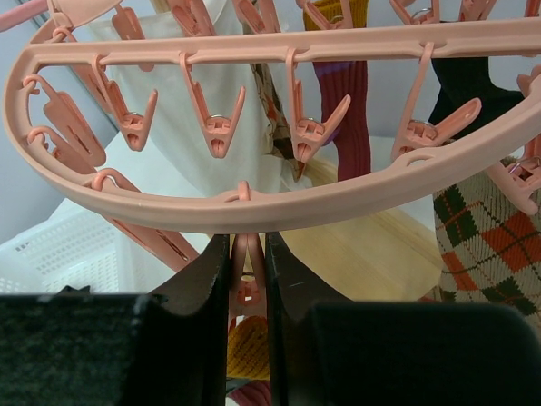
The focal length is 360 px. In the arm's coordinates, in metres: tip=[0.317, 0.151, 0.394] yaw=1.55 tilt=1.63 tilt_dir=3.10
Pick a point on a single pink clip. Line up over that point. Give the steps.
Single pink clip: at (246, 283)
Going straight down, the gripper lands: below the image
Error right in the image ≈ -0.005 m
Error up in the image ≈ -0.020 m, after correcting for the viewing angle (in raw pixels, the point is above the landing spot)
Image right, in the arm's axes = (cos(yaw), sin(yaw)) = (cos(1.55), sin(1.55)) = (0.021, 1.000)
Image up, in the arm's axes = (-sin(yaw), cos(yaw)) = (-1.000, 0.021)
Move = error right × image right + error up × image up = -0.005 × (0.021, 1.000) + (-0.020) × (-1.000, 0.021) = (0.020, -0.005) m
Goal = tip + move = (0.317, 0.151) + (0.020, -0.005) = (0.337, 0.146) m
Length of the move = √(0.020² + (-0.005)²) = 0.021 m
Lined up before moving (within 0.02 m)? 0.021 ≥ 0.02, so no
